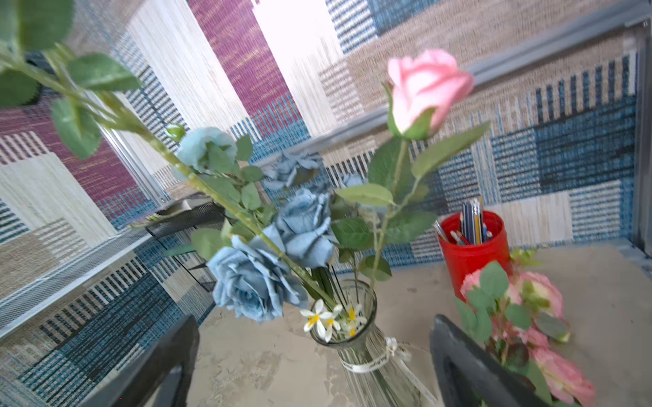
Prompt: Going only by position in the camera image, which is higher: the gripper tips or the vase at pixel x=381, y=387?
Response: the gripper tips

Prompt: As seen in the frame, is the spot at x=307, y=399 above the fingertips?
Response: no

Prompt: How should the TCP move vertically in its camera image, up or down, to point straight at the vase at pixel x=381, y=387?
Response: down

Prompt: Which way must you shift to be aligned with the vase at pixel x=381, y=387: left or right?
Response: right

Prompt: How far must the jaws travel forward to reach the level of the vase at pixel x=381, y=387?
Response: roughly 121 mm

